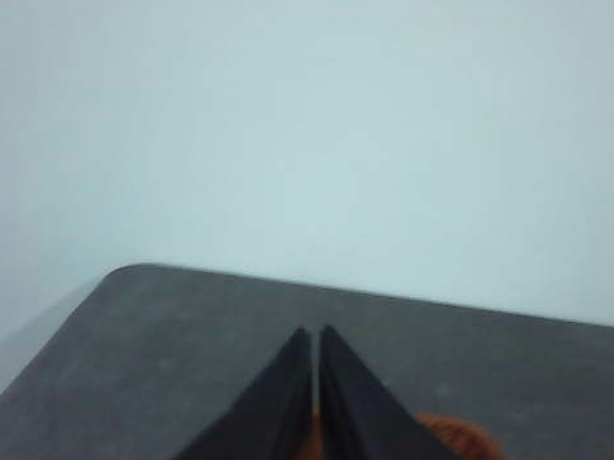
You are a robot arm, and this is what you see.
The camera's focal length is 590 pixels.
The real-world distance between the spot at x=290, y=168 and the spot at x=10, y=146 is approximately 36.4 cm.
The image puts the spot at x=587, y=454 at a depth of 58.3 cm.
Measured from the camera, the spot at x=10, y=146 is 77.1 cm away.
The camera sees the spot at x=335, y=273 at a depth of 82.2 cm.
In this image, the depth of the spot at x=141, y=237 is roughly 81.1 cm.
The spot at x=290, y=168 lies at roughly 76.9 cm from the camera.
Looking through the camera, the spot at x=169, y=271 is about 81.6 cm away.
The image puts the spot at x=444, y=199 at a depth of 77.6 cm.
